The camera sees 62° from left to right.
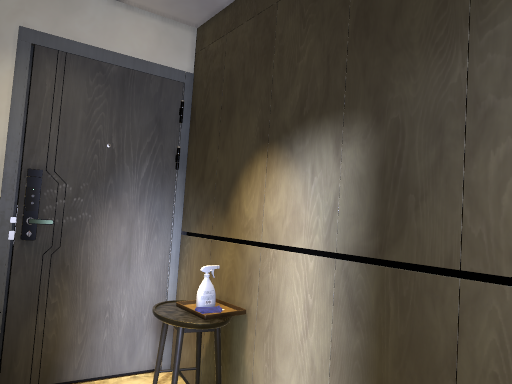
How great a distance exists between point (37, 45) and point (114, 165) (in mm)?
845

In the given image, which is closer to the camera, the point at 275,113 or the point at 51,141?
the point at 275,113

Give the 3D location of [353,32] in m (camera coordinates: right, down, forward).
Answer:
(0.422, -0.691, 1.854)

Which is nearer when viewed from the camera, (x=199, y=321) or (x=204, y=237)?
(x=199, y=321)

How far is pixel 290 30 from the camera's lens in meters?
2.235

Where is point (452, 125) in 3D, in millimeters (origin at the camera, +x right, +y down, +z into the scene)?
(657, -222, 1431)

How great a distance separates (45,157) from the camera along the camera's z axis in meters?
2.606

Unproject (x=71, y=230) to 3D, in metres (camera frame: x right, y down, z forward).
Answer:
(-1.156, 0.241, 2.683)

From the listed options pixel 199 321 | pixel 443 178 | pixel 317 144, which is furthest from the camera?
pixel 199 321

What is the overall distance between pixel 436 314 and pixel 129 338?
2137 mm

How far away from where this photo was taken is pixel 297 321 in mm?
1977

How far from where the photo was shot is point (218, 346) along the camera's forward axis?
2211mm

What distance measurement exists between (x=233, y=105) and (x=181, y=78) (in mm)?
688

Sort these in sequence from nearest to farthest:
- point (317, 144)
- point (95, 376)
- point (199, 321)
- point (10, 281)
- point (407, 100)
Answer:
point (407, 100)
point (317, 144)
point (199, 321)
point (10, 281)
point (95, 376)

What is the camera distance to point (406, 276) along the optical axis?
1522 mm

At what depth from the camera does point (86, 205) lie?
107.72 inches

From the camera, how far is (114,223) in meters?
2.834

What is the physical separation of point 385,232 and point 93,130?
6.561 feet

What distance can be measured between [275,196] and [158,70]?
1.441m

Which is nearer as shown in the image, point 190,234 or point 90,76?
point 90,76

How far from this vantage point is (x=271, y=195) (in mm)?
2236

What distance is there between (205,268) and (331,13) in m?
1.484

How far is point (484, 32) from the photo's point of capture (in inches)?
53.95
